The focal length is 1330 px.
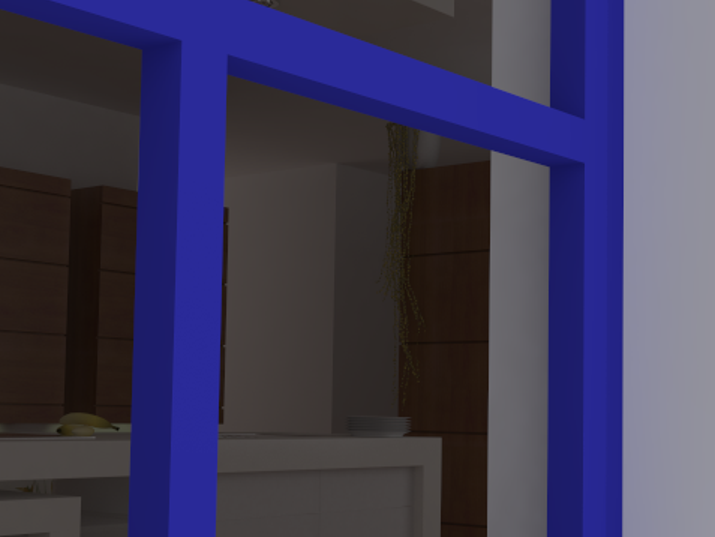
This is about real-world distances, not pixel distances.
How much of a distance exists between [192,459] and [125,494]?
369 centimetres

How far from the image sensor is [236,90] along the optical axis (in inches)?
267

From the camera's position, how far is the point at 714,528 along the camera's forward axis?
91cm

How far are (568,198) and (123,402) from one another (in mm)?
5996

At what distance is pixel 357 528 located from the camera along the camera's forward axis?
451 centimetres

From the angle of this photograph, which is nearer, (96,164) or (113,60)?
(113,60)

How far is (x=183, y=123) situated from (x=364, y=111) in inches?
6.8

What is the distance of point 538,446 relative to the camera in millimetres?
1001

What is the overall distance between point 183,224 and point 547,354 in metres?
0.44

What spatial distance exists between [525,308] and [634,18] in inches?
9.0

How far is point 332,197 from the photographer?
873cm

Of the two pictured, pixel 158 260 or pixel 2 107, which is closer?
pixel 158 260

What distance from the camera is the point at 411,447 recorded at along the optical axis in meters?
4.70

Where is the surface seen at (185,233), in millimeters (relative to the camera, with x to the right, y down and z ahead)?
(-82, -17, 632)

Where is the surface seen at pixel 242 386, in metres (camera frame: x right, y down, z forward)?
(-0.79, 0.81, 9.09)

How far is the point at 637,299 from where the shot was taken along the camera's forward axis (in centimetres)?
96

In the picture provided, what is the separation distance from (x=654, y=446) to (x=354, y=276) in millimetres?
7875

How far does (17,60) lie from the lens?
6266 mm

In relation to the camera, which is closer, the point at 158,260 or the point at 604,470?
the point at 158,260

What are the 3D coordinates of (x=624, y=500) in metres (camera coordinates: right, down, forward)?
(0.19, 0.17, 0.95)

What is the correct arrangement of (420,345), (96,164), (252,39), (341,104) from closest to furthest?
(252,39) → (341,104) → (420,345) → (96,164)

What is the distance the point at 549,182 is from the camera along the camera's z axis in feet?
3.11

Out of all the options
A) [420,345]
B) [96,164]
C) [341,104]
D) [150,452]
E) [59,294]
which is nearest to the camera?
[150,452]
